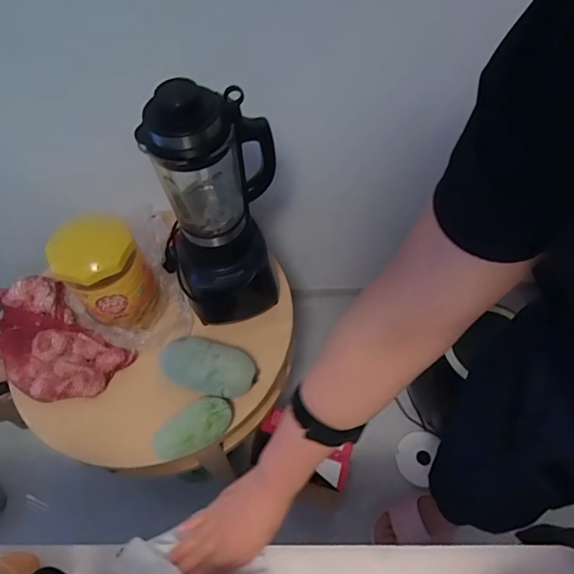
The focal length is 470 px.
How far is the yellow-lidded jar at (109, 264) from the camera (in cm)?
88.0
